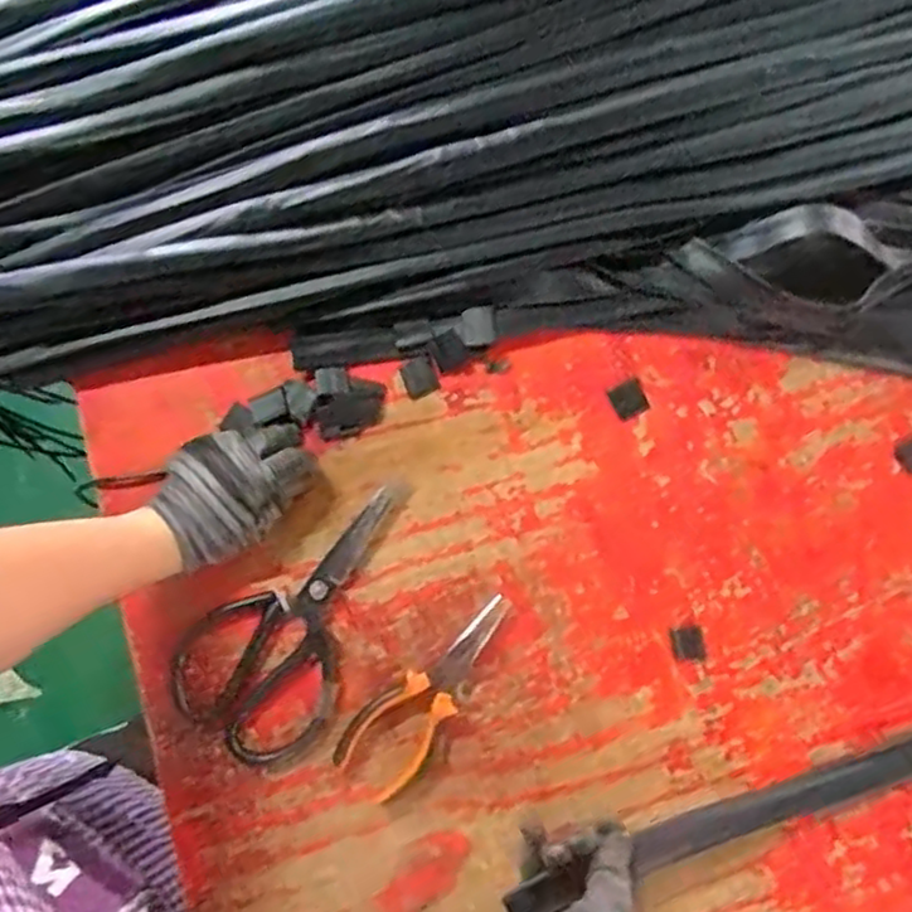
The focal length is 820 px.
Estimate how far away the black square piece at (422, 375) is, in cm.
63.7
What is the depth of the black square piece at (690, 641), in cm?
60.0
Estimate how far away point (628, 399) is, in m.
0.631
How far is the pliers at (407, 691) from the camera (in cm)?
59.1
